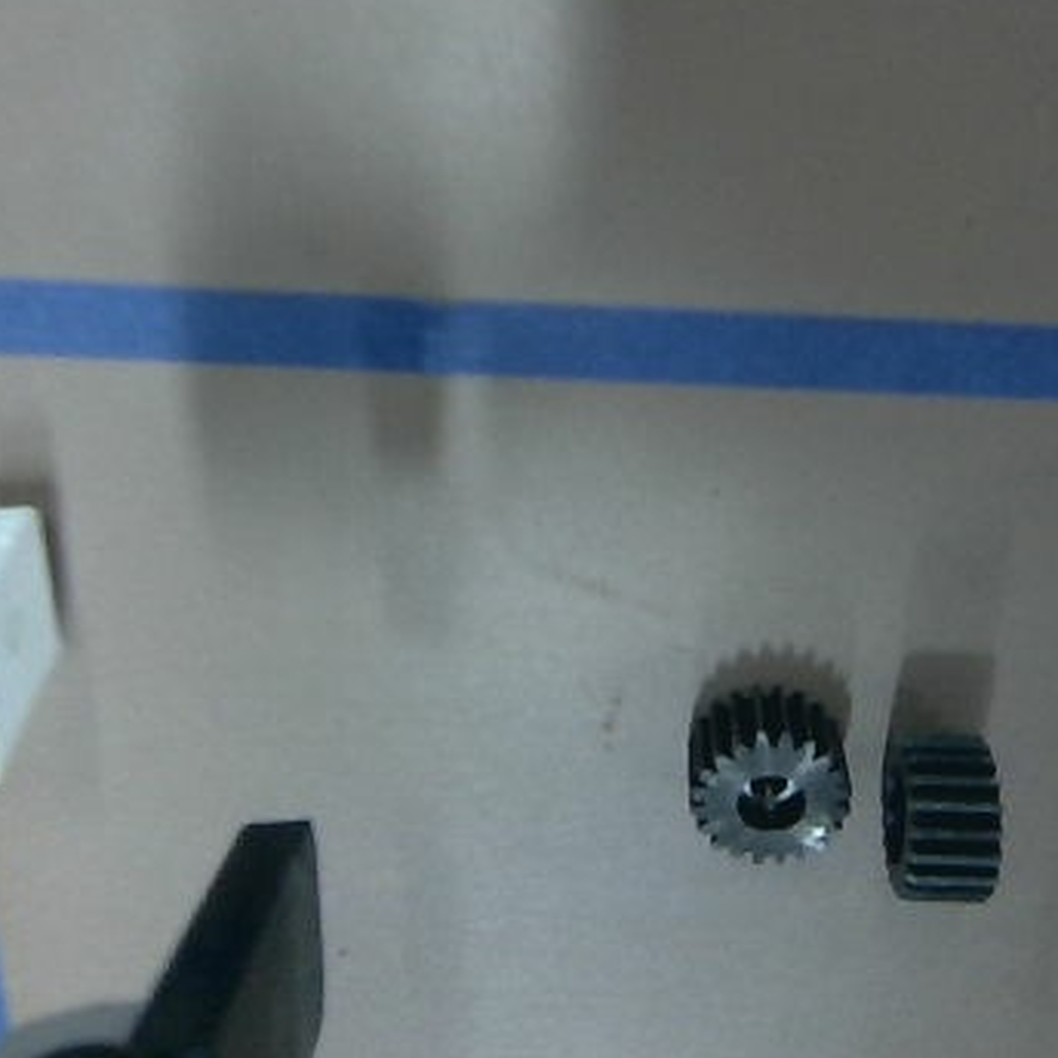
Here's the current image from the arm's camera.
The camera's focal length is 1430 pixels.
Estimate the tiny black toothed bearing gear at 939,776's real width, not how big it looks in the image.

1.5 cm

